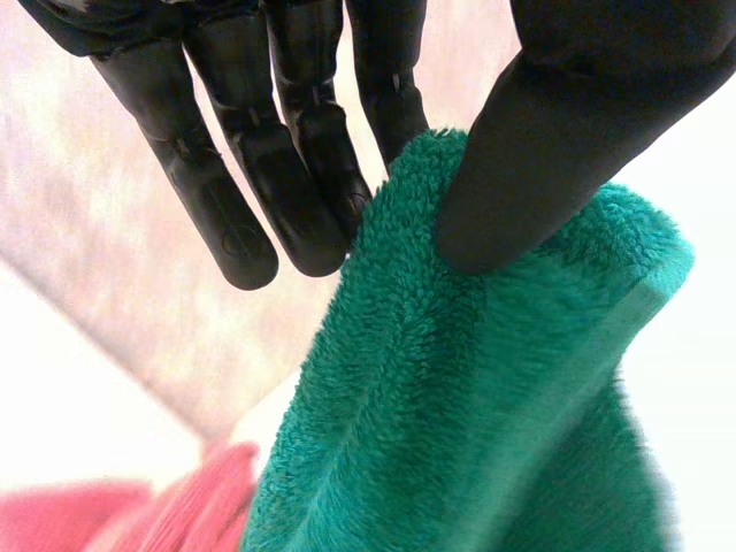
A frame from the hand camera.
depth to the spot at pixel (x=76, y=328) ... 57.4 cm
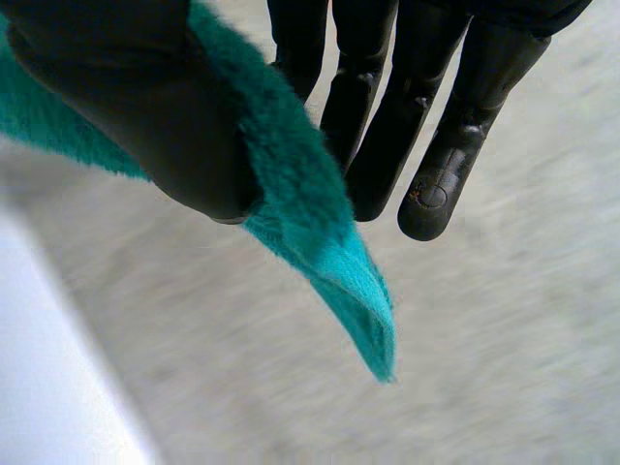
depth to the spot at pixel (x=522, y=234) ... 55.8 cm
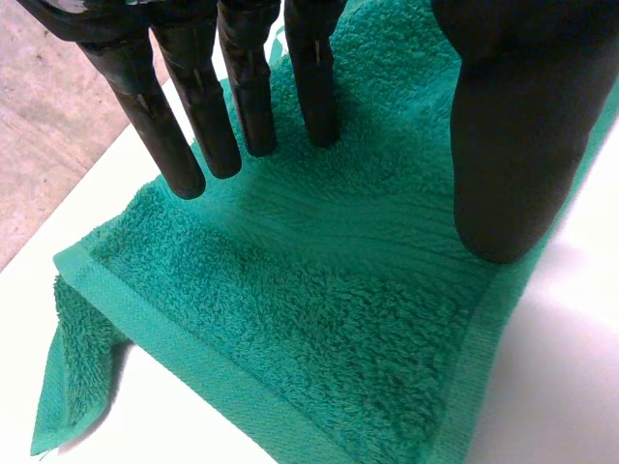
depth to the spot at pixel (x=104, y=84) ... 63.8 cm
